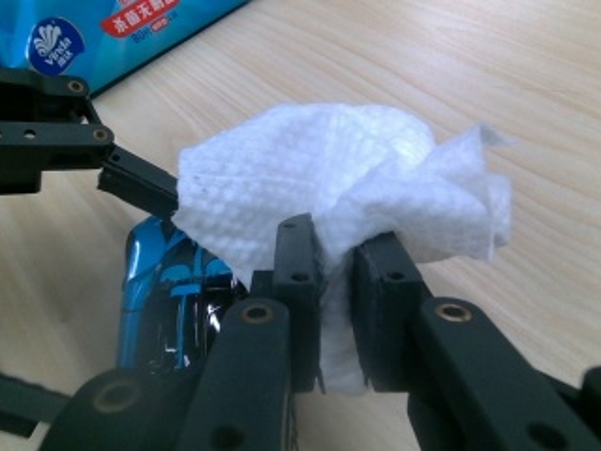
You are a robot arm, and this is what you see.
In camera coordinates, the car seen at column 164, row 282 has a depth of 16.1cm.
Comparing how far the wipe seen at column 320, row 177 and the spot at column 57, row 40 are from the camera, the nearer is the wipe seen at column 320, row 177.
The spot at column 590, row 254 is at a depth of 17.0cm.
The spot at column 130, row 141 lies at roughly 24.8cm from the camera.
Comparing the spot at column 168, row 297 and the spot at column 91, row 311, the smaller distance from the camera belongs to the spot at column 168, row 297.
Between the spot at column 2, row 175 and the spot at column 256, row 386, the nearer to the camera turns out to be the spot at column 256, row 386.
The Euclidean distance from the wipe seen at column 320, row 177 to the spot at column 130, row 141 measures 19.2cm.
